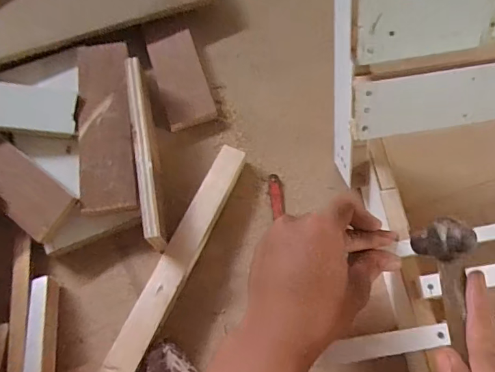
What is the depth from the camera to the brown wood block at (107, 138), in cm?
43.1
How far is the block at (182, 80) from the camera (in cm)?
46.9
